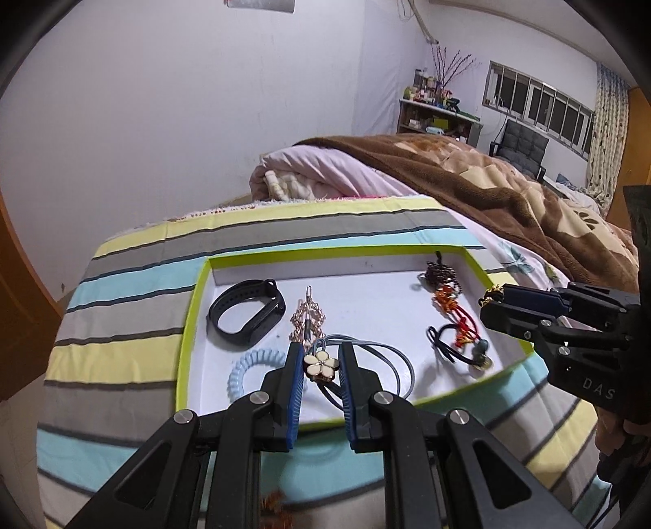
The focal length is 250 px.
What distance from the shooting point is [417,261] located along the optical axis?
0.262 metres

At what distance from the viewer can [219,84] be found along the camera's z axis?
2.643 ft

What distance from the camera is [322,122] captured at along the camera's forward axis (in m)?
1.385

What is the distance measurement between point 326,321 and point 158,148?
3.688ft

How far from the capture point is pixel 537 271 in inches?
14.44

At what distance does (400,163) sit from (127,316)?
0.644 m

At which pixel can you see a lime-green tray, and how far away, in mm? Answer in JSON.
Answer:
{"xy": [191, 313], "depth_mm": 172}

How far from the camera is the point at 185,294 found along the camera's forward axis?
226mm

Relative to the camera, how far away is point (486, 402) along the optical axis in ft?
0.527

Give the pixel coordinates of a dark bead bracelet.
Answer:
[442, 277]

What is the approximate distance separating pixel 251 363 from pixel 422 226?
292mm

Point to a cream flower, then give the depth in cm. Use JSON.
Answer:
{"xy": [322, 364], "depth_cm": 11.0}

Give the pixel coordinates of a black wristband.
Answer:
(246, 311)

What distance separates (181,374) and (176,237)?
223 mm

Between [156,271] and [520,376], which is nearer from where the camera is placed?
[520,376]

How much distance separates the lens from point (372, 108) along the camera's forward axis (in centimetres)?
161.4

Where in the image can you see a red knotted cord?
(456, 313)

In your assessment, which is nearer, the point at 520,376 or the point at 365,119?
the point at 520,376

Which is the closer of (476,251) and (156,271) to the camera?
(156,271)

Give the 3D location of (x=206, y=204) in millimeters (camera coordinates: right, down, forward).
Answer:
(-608, -418, 1158)

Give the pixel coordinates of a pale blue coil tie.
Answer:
(245, 365)

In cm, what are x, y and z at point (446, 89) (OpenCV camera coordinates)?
(122.3, -192.0, 167.7)

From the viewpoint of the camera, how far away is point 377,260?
25.4 cm
